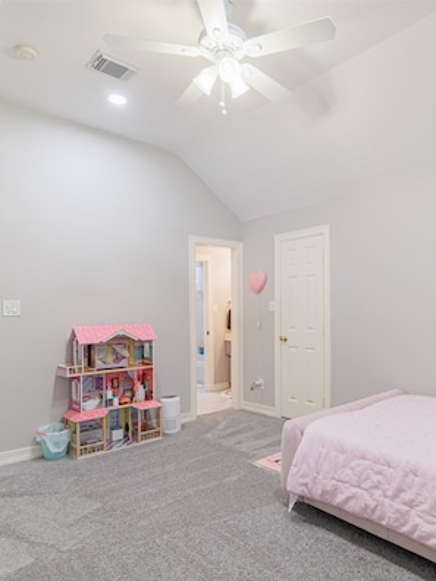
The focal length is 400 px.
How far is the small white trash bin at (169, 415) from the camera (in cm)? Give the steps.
Edges: (169, 395), (172, 434)
Physical size ≈ 40.4 cm
Apparent size = √((172 - 169)² + (434 - 395)²) = 39 px
Distance from the camera = focal length × physical size / apparent size = 400 × 40.4 / 39 = 414.4 cm
